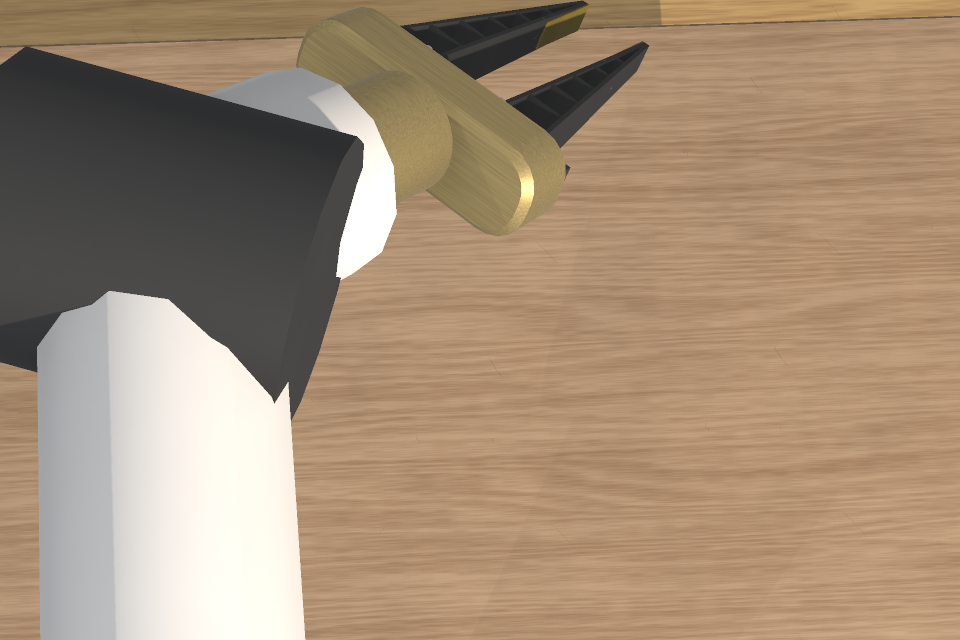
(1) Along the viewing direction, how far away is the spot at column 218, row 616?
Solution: The spot at column 218, row 616 sits about 0.426 meters away.
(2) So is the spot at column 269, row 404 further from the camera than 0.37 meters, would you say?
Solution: Yes.
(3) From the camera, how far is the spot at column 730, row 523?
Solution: About 0.974 meters from the camera.
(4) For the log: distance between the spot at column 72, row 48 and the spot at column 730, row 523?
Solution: Roughly 0.480 meters.
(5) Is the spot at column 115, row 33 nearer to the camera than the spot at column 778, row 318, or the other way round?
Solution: The spot at column 778, row 318 is nearer.
